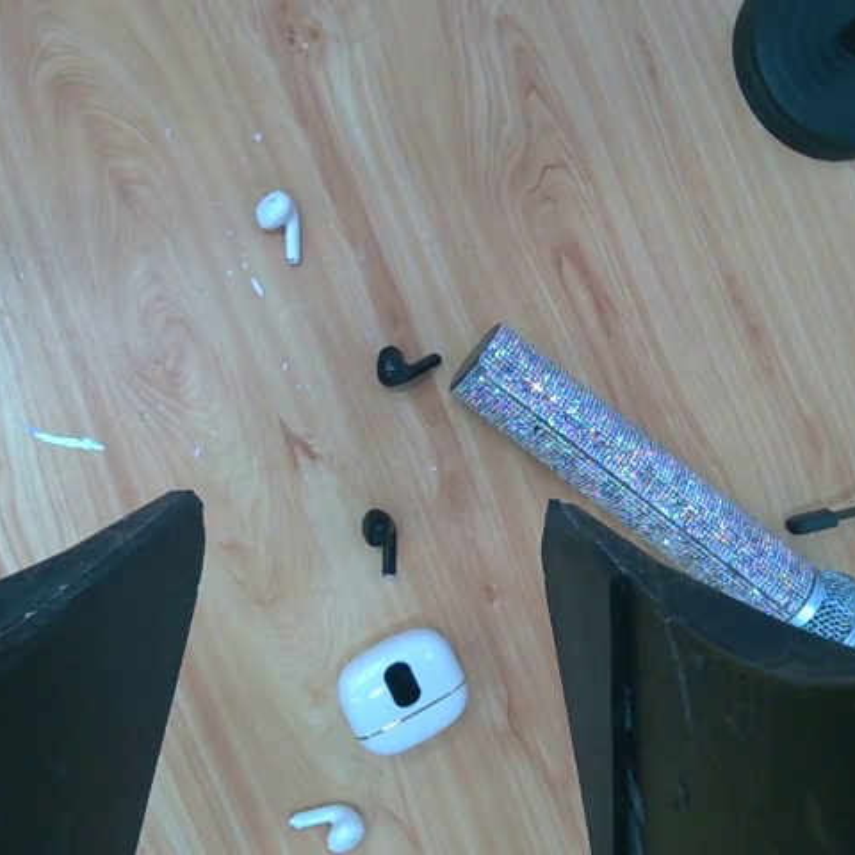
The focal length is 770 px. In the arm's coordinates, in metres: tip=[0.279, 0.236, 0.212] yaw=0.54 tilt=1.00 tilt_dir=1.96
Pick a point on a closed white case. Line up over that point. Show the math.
Closed white case: at (401, 688)
Going straight down, the gripper lands at: (293, 510)
Error right in the picture ≈ 0.044 m
Error up in the picture ≈ -0.075 m
Picture right, in the arm's axes = (cos(yaw), sin(yaw)) = (cos(0.54), sin(0.54)) = (0.858, 0.514)
Picture up, in the arm's axes = (-sin(yaw), cos(yaw)) = (-0.514, 0.858)
Move = error right × picture right + error up × picture up = 0.044 × (0.858, 0.514) + (-0.075) × (-0.514, 0.858) = (0.076, -0.042) m
Goal = tip + move = (0.279, 0.236) + (0.076, -0.042) = (0.355, 0.194) m
Length of the move = √(0.076² + (-0.042)²) = 0.087 m
Lined up before the move (within 0.02 m)? 0.087 ≥ 0.02, so no
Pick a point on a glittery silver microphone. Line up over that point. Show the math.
Glittery silver microphone: at (659, 490)
Going straight down, the gripper lands at: (293, 510)
Error right in the picture ≈ 0.156 m
Error up in the picture ≈ 0.007 m
Picture right, in the arm's axes = (cos(yaw), sin(yaw)) = (cos(0.54), sin(0.54)) = (0.858, 0.514)
Picture up, in the arm's axes = (-sin(yaw), cos(yaw)) = (-0.514, 0.858)
Move = error right × picture right + error up × picture up = 0.156 × (0.858, 0.514) + 0.007 × (-0.514, 0.858) = (0.130, 0.086) m
Goal = tip + move = (0.279, 0.236) + (0.130, 0.086) = (0.409, 0.322) m
Length of the move = √(0.130² + 0.086²) = 0.156 m
Lined up before the move (within 0.02 m)? 0.156 ≥ 0.02, so no
